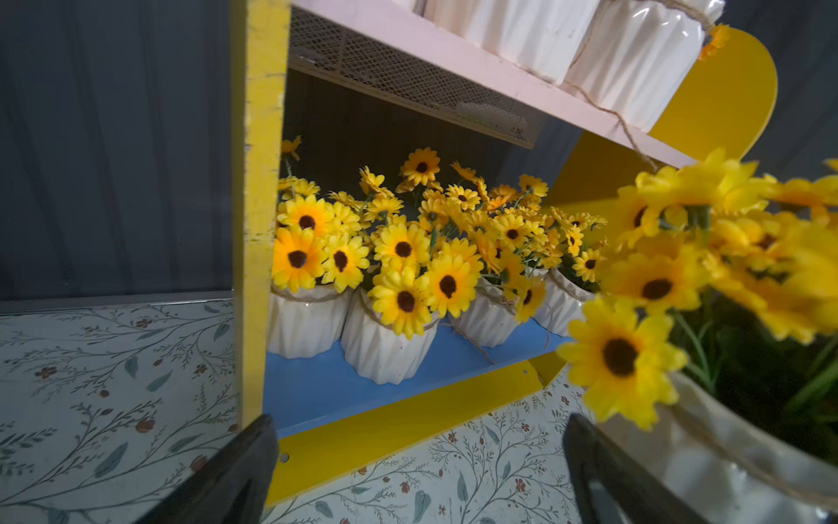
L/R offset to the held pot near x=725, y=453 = 11.4 cm right
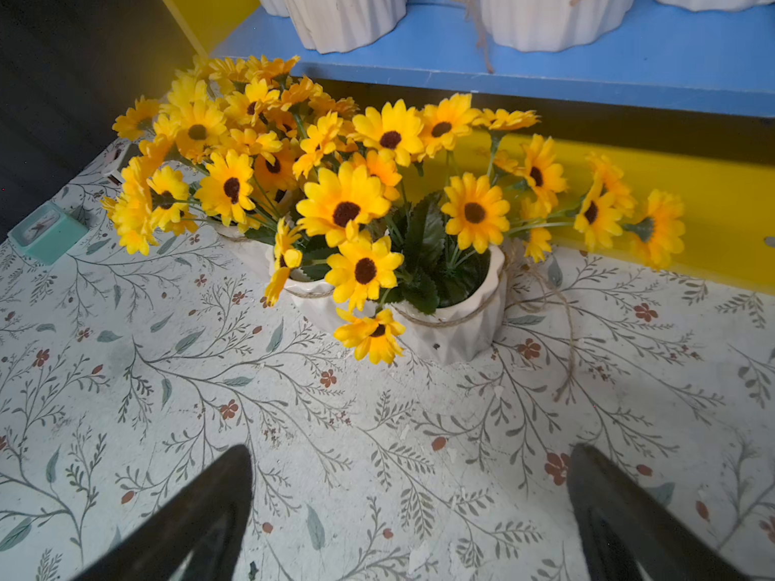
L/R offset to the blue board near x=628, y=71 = 11.2 cm right
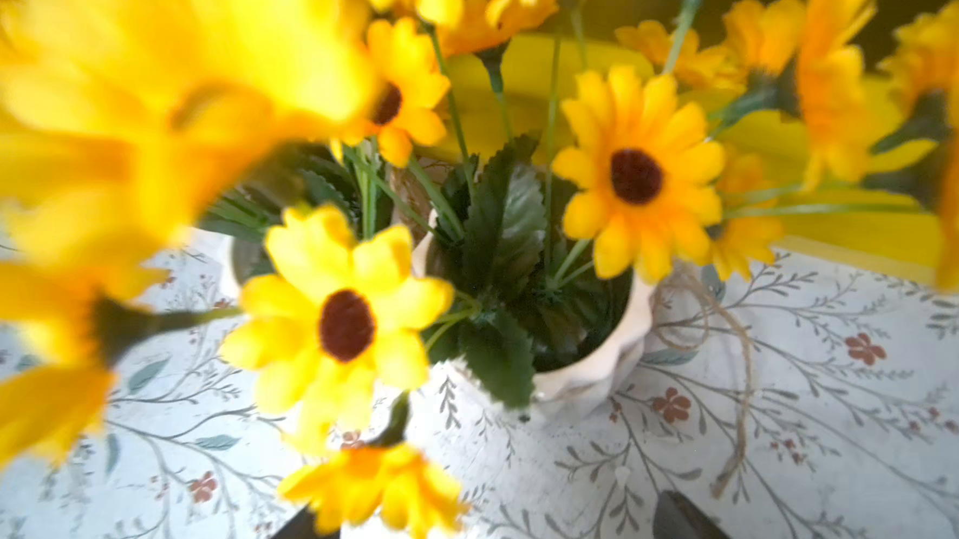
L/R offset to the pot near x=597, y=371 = 2.7 cm right
